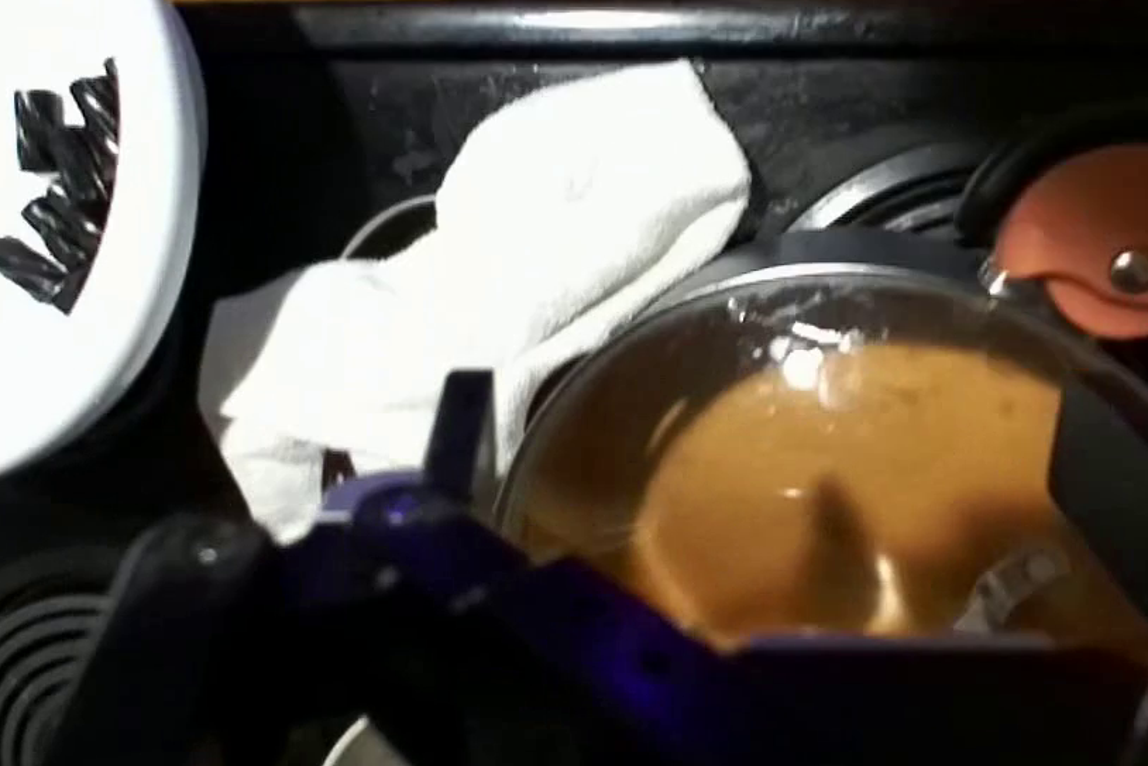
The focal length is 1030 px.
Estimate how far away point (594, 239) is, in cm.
40.5
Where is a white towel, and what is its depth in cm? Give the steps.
Position in the image: (598, 181)
Opposite edges: (234, 474), (729, 132)
Apparent size = √((729 - 234)² + (474 - 132)²) = 602 px
Real size ≈ 25.8 cm
Distance = focal length · real size / apparent size = 1030 · 25.8 / 602 = 44.1 cm
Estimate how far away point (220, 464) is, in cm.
50.0
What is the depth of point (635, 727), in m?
0.078
